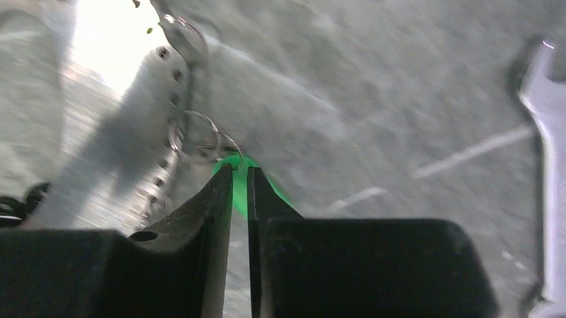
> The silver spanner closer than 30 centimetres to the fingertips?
yes
